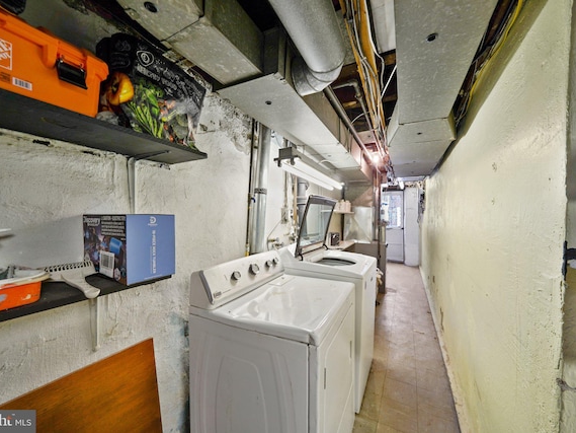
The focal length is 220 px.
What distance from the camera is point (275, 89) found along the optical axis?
1311 millimetres

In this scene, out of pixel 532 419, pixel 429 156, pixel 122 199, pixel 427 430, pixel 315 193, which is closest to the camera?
pixel 532 419

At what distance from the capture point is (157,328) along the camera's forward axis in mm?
1248

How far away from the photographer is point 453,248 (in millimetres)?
2207

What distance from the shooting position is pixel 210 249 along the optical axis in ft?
5.18

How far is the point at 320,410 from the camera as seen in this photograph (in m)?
0.95

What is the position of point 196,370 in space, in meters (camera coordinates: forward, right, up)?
(1.22, -0.50, -0.85)

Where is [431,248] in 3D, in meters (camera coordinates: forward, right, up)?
(3.89, 2.54, -0.57)

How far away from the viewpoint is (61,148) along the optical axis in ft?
3.04

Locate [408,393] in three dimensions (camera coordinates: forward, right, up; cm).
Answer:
(190, 104, -153)

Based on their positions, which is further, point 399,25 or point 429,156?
point 429,156

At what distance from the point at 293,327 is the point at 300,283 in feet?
2.02

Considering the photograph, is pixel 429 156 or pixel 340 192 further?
pixel 340 192

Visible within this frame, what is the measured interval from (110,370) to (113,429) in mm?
262

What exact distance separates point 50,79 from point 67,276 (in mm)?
689

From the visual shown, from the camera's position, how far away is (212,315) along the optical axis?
3.73 ft

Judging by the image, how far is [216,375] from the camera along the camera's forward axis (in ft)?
3.75

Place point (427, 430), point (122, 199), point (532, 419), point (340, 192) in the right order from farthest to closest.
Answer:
point (340, 192) > point (427, 430) > point (122, 199) > point (532, 419)

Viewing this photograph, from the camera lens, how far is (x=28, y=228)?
85cm

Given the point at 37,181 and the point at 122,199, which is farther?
the point at 122,199

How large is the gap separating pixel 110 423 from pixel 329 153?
261cm

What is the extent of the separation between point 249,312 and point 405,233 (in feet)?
22.2

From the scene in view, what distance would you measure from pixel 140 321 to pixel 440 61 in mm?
2027
